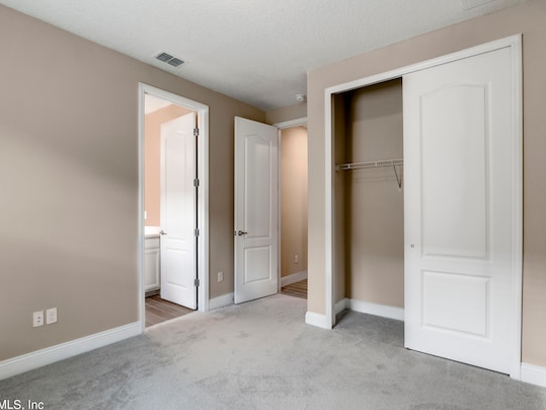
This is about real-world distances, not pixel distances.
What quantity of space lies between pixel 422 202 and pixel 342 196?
1124mm

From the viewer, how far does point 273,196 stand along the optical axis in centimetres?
452

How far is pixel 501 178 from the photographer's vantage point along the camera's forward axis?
2398 mm

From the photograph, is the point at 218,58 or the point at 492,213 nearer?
the point at 492,213

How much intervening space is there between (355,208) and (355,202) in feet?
0.24

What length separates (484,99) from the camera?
8.10 feet

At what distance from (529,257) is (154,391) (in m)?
2.78

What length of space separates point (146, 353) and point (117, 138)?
1959mm

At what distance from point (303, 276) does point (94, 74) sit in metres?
4.34

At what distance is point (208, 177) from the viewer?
3.78 metres

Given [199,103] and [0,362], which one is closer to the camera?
[0,362]

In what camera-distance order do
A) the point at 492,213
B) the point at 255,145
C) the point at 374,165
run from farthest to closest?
1. the point at 255,145
2. the point at 374,165
3. the point at 492,213

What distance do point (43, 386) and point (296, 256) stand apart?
156 inches

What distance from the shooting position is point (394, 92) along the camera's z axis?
354 cm

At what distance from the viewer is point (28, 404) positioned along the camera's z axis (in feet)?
6.10

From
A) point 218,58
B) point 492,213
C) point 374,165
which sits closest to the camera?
point 492,213

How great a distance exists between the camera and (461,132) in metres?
2.56

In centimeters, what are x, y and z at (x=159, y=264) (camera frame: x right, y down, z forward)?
(-168, 88, 448)

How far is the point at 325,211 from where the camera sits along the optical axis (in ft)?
10.7

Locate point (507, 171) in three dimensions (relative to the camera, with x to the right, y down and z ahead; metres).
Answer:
(1.72, -0.25, 2.38)

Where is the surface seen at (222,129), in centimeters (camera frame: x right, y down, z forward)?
(-67, -98, 401)

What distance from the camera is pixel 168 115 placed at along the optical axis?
15.4 feet
